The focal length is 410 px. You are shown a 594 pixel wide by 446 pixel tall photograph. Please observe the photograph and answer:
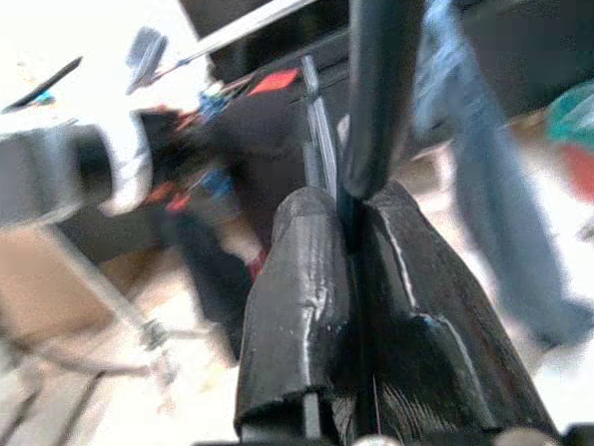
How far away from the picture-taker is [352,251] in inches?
2.96

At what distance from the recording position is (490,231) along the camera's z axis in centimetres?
56.9

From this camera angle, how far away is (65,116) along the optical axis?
22.1 centimetres

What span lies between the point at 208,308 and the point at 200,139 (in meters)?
0.47

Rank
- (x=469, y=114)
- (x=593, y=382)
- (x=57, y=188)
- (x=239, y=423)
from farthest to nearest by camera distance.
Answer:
1. (x=593, y=382)
2. (x=469, y=114)
3. (x=57, y=188)
4. (x=239, y=423)

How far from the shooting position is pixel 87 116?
0.23 metres

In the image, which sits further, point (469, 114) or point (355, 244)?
point (469, 114)

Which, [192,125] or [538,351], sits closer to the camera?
[192,125]

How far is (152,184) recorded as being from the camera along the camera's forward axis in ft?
0.80

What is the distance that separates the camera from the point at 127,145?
0.742 feet

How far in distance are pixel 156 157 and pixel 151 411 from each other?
1.11 meters

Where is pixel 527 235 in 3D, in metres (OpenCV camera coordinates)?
(0.322, 0.018, 0.549)

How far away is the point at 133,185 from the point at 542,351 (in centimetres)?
86.1

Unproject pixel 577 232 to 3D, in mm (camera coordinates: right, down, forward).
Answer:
(677, 24, 946)

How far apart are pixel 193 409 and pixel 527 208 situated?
3.124ft

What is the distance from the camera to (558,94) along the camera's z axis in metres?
0.99

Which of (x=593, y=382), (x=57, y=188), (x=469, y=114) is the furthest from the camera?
(x=593, y=382)

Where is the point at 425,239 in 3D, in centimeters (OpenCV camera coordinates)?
(2.1, 0.3, 6.5)

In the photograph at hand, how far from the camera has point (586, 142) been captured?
2.887ft

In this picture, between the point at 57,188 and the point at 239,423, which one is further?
the point at 57,188

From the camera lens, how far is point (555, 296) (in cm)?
59.2

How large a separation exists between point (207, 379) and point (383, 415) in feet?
3.84
